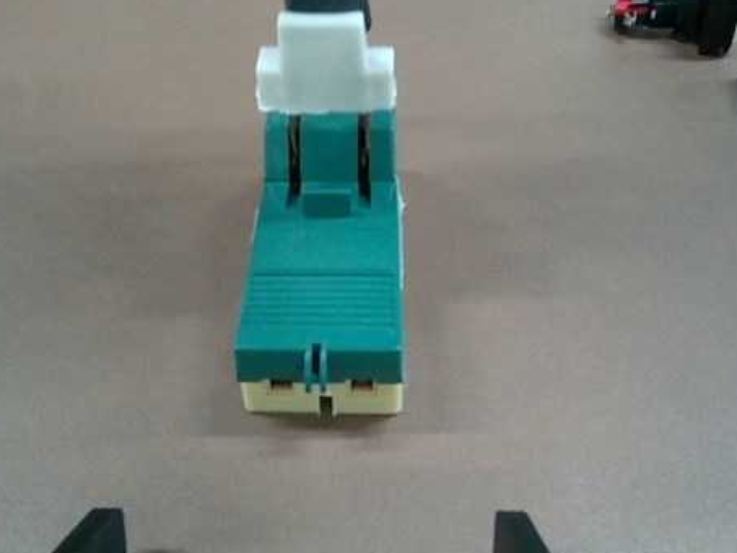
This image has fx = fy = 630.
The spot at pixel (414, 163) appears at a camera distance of 10.5 inches.
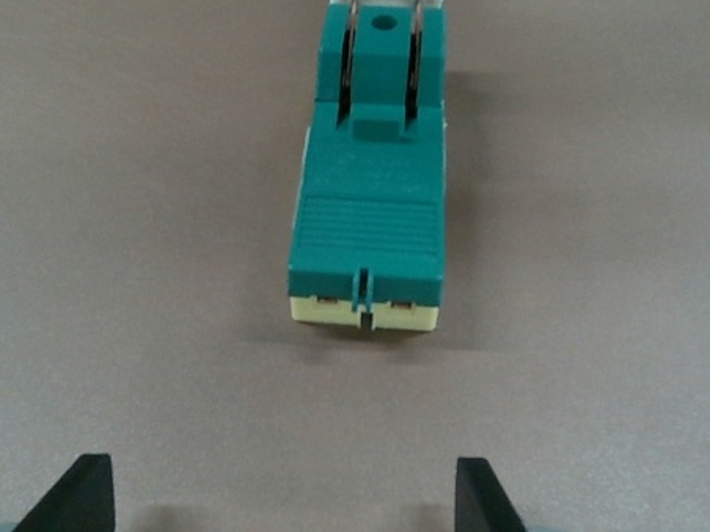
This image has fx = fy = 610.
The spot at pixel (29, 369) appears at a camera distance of 7.0 inches.
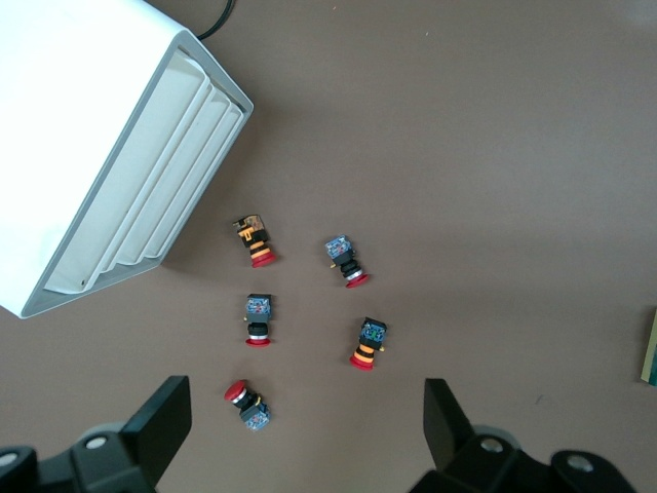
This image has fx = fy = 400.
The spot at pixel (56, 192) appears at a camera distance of 12.7 inches.
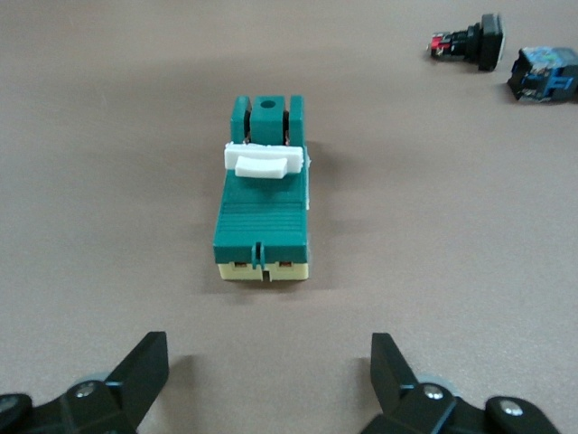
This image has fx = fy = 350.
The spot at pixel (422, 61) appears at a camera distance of 13.4 inches.
